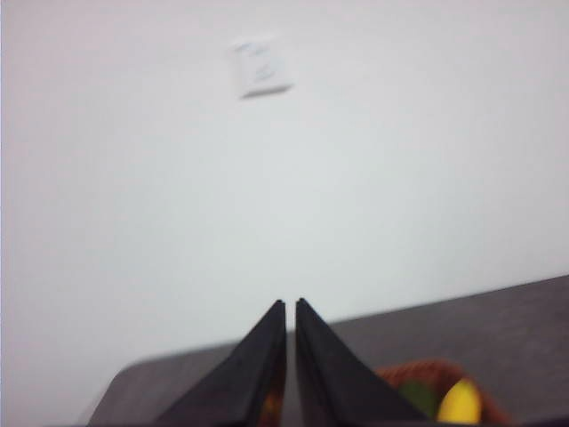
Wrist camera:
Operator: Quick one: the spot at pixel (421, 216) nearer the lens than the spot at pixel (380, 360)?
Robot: No
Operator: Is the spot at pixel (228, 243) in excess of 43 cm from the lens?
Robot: Yes
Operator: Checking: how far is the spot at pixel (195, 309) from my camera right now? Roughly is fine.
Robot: 75 cm
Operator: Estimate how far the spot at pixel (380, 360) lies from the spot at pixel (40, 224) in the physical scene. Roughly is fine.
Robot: 61 cm
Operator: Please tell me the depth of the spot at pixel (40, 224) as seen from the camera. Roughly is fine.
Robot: 69 cm
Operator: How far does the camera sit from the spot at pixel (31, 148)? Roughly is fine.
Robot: 68 cm
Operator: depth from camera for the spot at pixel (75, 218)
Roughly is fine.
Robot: 70 cm
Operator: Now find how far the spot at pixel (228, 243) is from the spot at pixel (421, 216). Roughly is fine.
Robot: 37 cm
